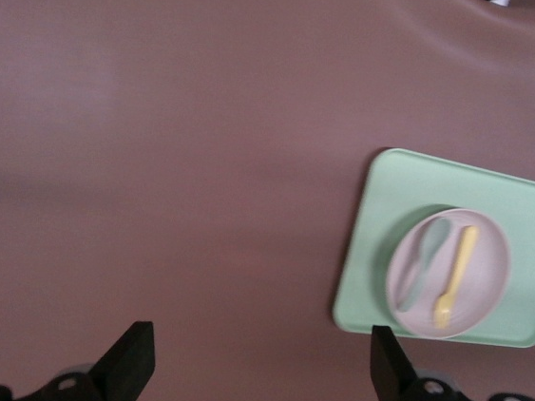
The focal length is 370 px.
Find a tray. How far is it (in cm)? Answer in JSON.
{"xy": [410, 185], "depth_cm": 51.0}
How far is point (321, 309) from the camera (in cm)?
51.9
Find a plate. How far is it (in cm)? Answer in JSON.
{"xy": [487, 273], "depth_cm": 54.5}
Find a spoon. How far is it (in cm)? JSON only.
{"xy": [438, 230], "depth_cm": 51.9}
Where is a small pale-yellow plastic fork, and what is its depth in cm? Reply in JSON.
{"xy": [445, 302], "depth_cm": 53.5}
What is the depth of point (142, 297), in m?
0.462
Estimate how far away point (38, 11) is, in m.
0.386
